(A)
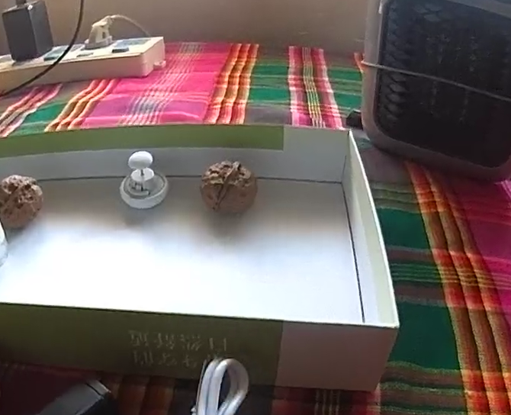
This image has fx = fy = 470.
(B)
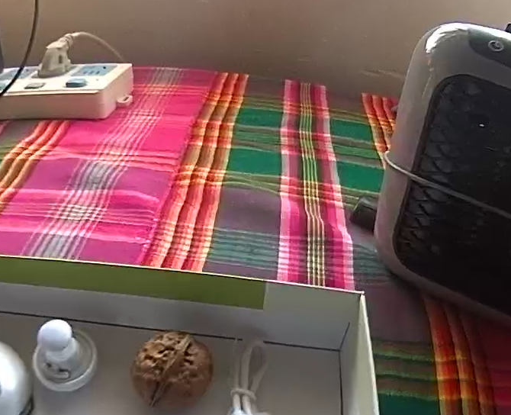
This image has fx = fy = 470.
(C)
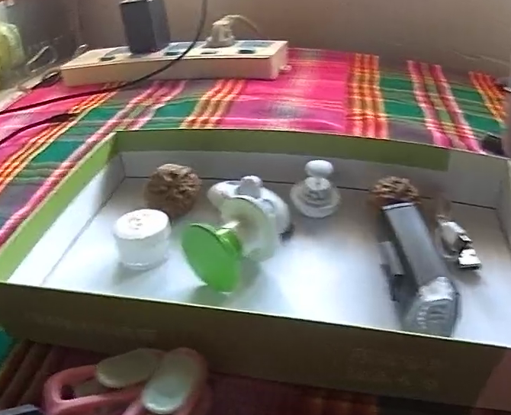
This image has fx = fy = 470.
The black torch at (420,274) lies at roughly seventeen centimetres from the camera.
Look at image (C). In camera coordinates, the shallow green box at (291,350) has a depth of fifteen centimetres.
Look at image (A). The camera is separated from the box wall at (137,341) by fifteen centimetres.
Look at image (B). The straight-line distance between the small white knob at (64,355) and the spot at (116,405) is three centimetres.
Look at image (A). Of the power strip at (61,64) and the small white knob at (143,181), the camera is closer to the small white knob.
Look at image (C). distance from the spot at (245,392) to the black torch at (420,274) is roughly eight centimetres
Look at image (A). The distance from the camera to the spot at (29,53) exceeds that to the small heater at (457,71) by twenty-two centimetres.
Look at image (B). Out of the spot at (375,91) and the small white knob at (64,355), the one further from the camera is the spot at (375,91).
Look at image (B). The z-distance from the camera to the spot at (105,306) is eighteen centimetres.
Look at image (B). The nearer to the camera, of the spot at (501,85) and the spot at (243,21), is the spot at (501,85).
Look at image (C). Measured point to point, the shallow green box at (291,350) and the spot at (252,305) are five centimetres apart.
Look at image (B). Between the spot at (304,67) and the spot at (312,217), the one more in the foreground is the spot at (312,217).
